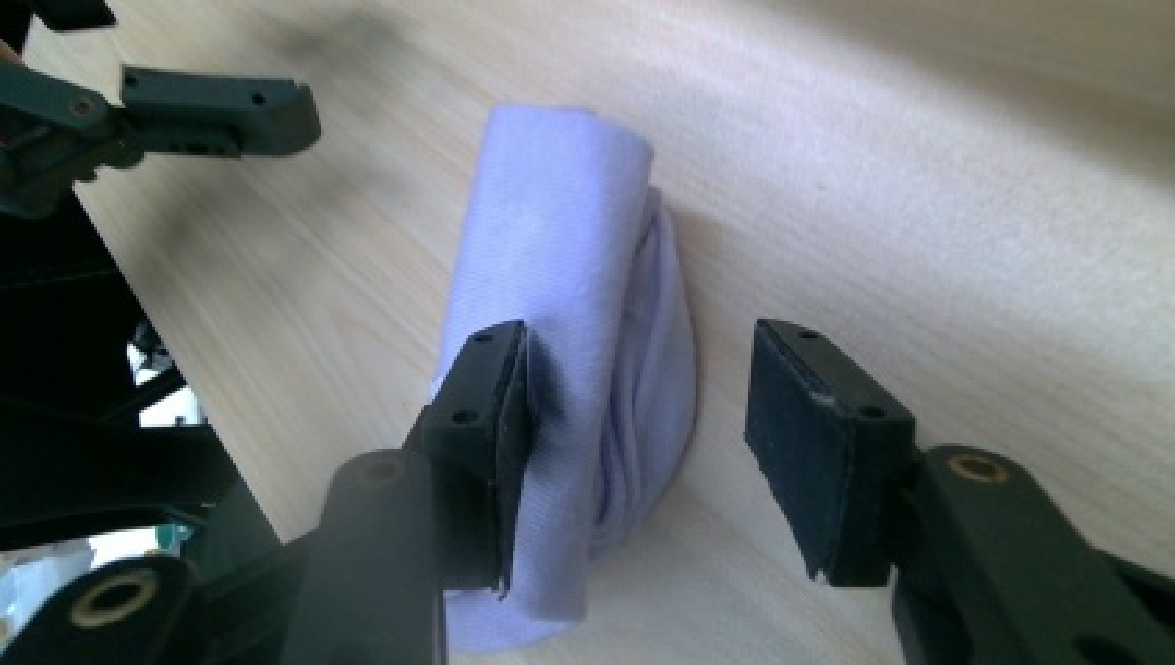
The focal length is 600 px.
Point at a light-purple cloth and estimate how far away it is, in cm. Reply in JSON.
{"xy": [569, 270], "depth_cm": 9.1}
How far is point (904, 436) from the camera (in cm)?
6.7
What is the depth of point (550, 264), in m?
0.09
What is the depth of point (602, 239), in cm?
8.8
